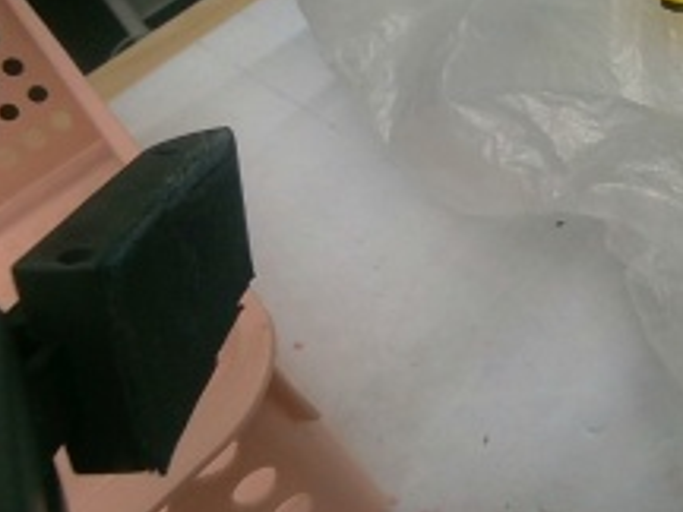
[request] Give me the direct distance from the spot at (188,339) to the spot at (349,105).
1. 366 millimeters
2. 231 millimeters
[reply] 2
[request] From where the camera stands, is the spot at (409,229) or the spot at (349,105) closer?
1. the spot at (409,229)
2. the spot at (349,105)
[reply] 1
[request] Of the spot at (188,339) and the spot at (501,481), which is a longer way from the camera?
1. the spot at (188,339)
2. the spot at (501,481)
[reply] 2
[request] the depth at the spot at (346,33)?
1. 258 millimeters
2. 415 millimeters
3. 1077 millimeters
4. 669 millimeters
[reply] 1
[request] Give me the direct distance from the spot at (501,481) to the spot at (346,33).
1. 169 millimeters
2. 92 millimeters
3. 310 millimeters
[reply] 1
